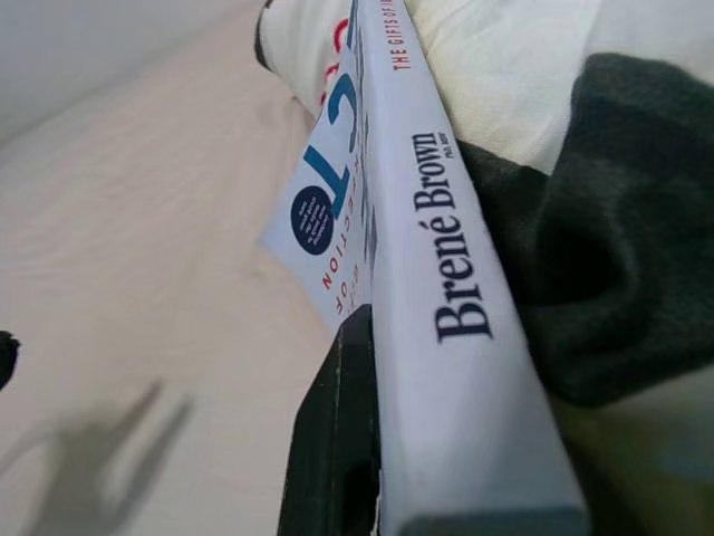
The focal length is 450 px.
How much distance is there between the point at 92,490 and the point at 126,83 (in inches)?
29.73

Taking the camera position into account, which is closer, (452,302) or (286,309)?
(452,302)

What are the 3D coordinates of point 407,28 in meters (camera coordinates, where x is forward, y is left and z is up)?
(0.136, -0.015, 0.071)

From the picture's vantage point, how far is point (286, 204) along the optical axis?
21.7 cm

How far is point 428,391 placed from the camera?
0.061 m

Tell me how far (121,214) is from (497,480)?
0.462m

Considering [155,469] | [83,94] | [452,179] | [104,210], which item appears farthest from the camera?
[83,94]

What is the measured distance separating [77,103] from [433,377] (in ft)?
3.391

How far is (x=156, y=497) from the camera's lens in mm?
218

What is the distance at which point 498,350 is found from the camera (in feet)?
0.211

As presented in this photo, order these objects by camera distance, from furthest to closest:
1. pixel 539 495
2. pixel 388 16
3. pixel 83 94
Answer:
pixel 83 94 > pixel 388 16 > pixel 539 495

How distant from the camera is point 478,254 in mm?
68

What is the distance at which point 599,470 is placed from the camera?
62 millimetres

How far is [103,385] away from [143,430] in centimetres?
6.2

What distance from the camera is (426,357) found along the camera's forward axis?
0.209ft

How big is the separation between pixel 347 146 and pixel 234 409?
13.8cm

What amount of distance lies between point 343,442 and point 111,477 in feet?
0.769

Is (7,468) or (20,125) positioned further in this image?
(20,125)

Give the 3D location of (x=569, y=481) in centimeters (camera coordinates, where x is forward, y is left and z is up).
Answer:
(5.2, -2.4, -2.5)

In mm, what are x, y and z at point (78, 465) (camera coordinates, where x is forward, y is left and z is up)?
(256, 160, -117)

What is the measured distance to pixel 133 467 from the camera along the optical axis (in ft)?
0.774

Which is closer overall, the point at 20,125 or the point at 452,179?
the point at 452,179

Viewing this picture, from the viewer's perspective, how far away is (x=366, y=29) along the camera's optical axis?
0.457 ft
